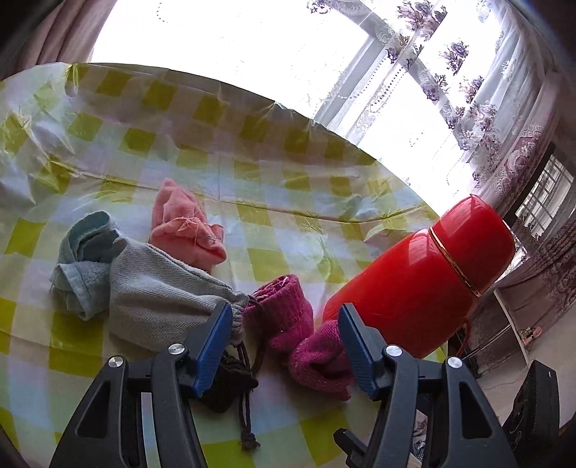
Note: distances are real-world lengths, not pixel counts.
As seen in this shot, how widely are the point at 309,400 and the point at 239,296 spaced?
12.8cm

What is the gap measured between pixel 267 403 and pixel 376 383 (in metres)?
0.147

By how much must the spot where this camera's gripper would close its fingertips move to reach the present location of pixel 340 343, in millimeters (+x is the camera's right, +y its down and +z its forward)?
(43, 38, 23)

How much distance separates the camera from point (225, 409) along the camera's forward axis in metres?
0.140

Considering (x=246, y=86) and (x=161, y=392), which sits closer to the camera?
(x=161, y=392)

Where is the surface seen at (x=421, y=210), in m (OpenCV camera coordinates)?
(0.321, -0.090, 0.445)

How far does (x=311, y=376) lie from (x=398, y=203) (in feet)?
1.527

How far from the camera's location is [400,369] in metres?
0.061

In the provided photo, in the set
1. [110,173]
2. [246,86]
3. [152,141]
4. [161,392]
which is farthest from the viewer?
[246,86]

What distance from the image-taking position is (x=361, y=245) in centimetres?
46.5

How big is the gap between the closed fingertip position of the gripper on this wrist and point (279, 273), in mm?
164

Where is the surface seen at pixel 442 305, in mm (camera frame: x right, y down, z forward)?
(138, 50, 152)

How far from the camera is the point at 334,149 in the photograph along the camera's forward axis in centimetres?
51.5

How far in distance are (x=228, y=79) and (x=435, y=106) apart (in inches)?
27.78

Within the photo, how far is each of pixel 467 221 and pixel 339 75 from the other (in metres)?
0.596

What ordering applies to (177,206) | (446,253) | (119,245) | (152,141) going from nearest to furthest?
(119,245), (446,253), (177,206), (152,141)

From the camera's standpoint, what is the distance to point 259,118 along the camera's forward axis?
0.418 m

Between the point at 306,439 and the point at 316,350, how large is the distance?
9.9cm

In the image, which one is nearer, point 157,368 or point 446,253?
point 157,368

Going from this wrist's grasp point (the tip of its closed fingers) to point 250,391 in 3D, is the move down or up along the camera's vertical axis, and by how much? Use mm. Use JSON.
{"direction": "down", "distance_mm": 90}

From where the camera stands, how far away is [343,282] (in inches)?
13.78

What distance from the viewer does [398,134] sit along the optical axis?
613mm

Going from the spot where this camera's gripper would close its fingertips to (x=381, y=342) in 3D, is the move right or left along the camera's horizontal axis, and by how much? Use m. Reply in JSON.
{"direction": "right", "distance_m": 0.041}

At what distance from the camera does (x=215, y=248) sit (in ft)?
0.694

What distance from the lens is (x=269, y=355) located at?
201mm

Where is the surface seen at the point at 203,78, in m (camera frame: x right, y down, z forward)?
(-0.161, -0.340, 0.326)
